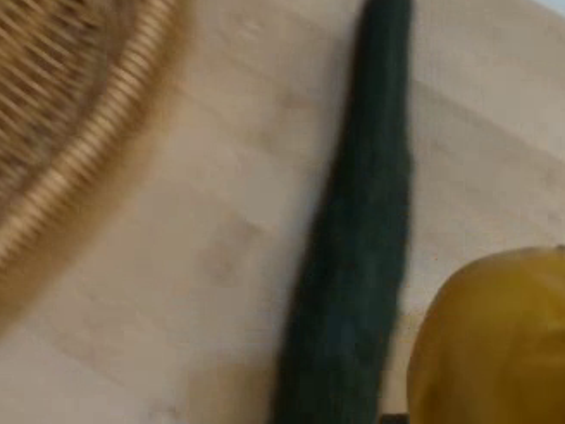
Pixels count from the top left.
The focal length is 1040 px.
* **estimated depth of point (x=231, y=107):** 0.386 metres
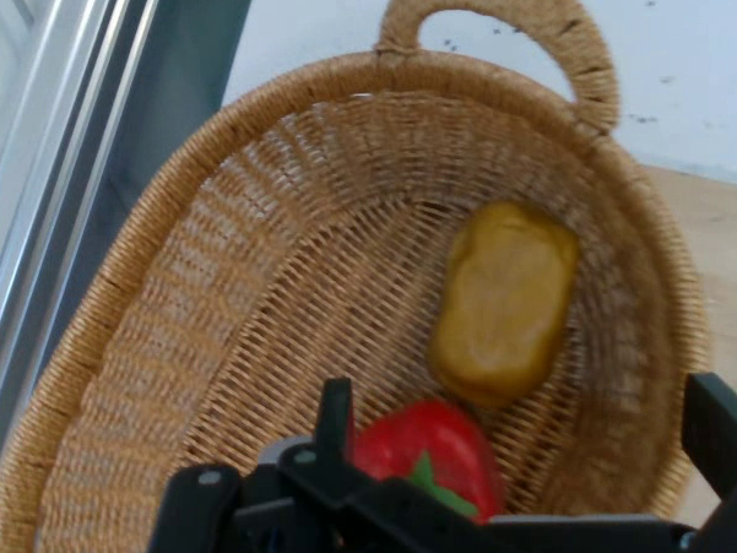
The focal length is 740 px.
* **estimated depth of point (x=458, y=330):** 0.309 metres
